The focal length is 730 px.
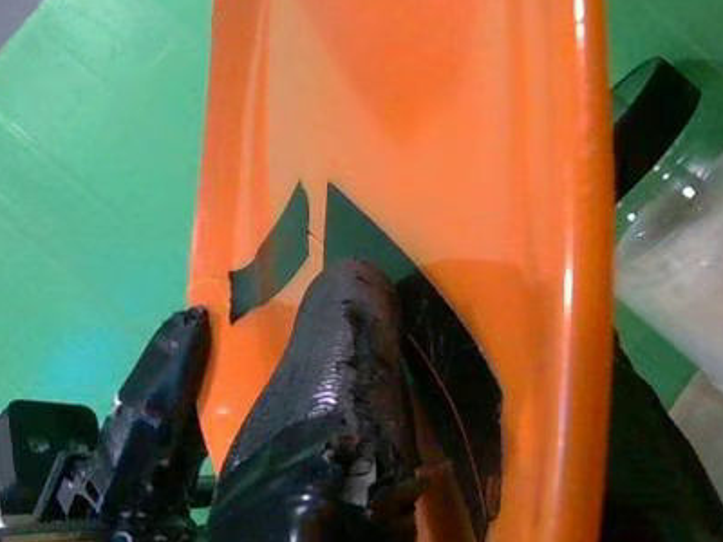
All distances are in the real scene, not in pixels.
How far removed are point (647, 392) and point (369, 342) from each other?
27 millimetres

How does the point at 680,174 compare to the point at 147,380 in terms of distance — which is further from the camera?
the point at 680,174

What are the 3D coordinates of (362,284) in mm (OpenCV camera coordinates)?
(0, 1, 82)

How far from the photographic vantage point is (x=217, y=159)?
240 mm

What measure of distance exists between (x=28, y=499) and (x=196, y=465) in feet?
0.200

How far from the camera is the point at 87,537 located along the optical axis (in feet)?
0.809

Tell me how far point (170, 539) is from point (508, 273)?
0.222 metres

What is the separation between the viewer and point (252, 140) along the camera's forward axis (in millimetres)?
223

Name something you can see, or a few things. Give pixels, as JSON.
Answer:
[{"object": "black lid", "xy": [653, 125]}]

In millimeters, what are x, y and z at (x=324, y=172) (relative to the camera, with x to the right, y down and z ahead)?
(-7, -20, 148)

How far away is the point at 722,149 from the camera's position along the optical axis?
35.4 centimetres

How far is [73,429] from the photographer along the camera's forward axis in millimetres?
300

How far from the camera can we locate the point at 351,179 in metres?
0.131

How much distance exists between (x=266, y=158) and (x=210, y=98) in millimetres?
41

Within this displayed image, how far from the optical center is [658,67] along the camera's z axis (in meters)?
0.358

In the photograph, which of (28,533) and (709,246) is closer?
(28,533)

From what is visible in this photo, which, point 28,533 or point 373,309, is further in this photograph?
point 28,533

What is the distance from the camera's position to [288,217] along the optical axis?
0.184 meters
